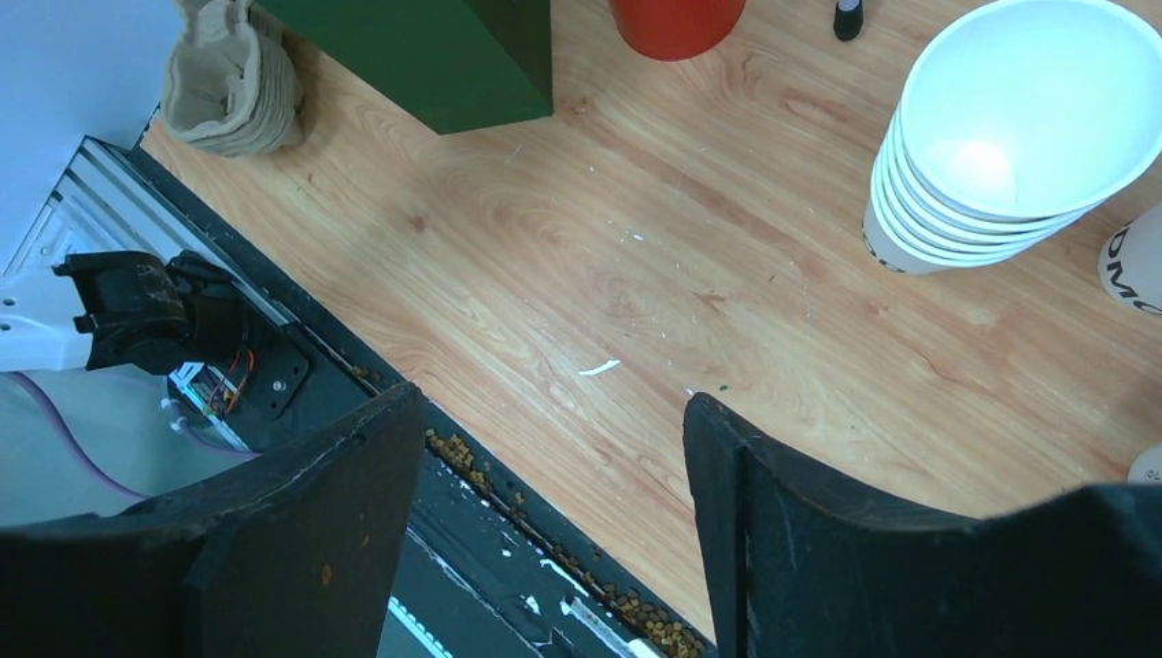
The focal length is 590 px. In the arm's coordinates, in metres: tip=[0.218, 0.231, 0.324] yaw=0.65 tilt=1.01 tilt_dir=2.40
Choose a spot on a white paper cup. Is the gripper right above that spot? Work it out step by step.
White paper cup: at (1031, 102)
Going straight down, the gripper lands at: (681, 393)
Offset right in the image ≈ 0.158 m
Offset up in the image ≈ 0.112 m
Image right, in the arm's axes = (cos(yaw), sin(yaw)) = (cos(0.65), sin(0.65)) = (0.796, 0.605)
Image up, in the arm's axes = (-sin(yaw), cos(yaw)) = (-0.605, 0.796)
Move = offset right · image right + offset up · image up = 0.158 · (0.796, 0.605) + 0.112 · (-0.605, 0.796) = (0.058, 0.185) m
Target = tip + move = (0.218, 0.231) + (0.058, 0.185) = (0.276, 0.416) m
Distance to move = √(0.058² + 0.185²) = 0.194 m
Lined up (within 0.02 m)? 0.194 ≥ 0.02, so no
